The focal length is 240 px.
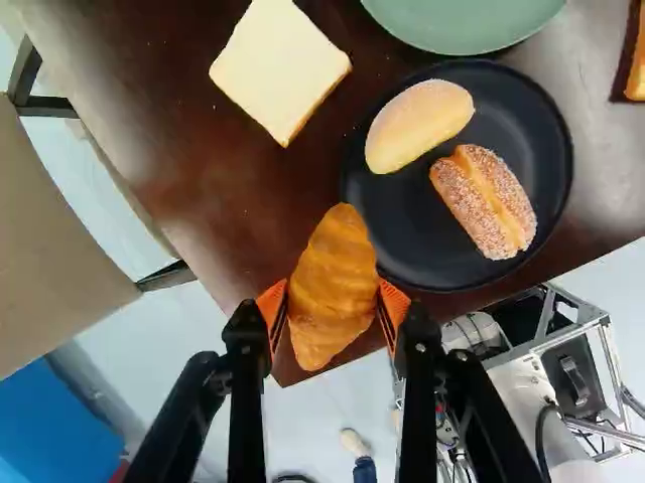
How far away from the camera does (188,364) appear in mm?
116

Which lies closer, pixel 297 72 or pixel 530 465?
pixel 530 465

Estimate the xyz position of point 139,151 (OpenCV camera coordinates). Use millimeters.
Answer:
(-249, -129, 306)

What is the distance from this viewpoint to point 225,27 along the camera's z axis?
0.259m

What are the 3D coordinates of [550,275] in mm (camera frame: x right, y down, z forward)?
(287, 31, 314)

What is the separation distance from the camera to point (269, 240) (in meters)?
0.332

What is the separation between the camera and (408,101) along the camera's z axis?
21.7cm

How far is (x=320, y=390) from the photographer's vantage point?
1.409 meters

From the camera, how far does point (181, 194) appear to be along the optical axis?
0.320m

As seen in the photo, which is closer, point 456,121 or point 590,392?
point 456,121

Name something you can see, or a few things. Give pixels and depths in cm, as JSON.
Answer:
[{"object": "white bread slice", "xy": [280, 68], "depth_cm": 25.2}, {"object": "croissant", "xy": [332, 272], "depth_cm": 15.8}, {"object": "pale bun", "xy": [418, 120], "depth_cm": 22.1}]

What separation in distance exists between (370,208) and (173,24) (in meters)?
0.304

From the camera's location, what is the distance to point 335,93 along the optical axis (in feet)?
0.892

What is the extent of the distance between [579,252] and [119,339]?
1.983m

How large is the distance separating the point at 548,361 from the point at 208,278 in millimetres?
831

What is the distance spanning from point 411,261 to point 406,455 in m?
0.254

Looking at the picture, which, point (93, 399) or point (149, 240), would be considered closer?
point (149, 240)

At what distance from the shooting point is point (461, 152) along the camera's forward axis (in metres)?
0.243
